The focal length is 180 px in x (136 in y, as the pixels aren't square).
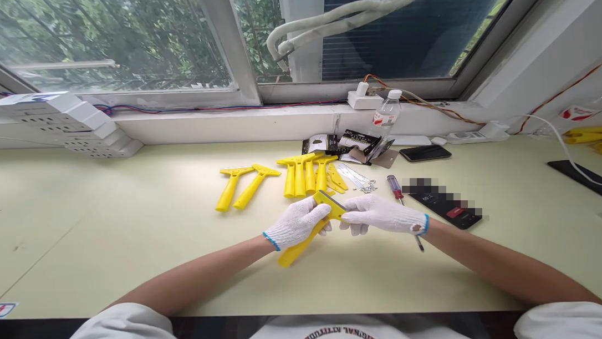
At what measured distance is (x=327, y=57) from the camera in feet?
3.730

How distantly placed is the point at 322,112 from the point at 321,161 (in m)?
0.211

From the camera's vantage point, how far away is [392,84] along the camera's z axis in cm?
57.6

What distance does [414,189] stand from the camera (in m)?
0.466

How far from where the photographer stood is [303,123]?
1.896 feet

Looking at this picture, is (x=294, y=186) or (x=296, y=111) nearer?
(x=294, y=186)

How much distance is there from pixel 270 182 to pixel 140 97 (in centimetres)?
56.4

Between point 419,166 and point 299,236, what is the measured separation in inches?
18.44

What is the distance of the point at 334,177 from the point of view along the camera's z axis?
1.657ft

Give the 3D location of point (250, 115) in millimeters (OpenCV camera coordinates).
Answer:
(-154, -221, 550)

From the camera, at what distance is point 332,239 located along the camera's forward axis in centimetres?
38.9

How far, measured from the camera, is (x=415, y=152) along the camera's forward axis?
0.643 m

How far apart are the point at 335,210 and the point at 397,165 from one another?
331 mm

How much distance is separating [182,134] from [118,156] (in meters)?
0.244

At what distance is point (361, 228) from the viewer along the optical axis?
337 millimetres

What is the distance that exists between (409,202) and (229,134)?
24.59 inches

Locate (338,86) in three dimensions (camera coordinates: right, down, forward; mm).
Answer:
(124, -364, 583)

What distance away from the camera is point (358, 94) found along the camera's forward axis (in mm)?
531

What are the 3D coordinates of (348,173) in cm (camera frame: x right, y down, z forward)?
(14.2, 1.6, 51.5)
